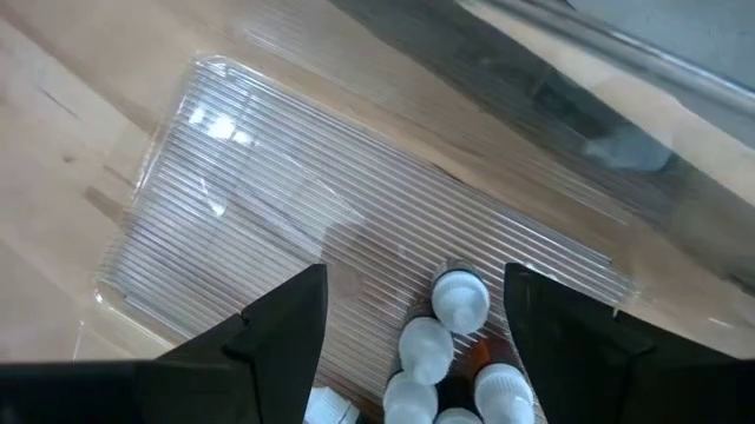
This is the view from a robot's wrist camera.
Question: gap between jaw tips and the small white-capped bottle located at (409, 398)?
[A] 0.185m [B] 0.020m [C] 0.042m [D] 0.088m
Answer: C

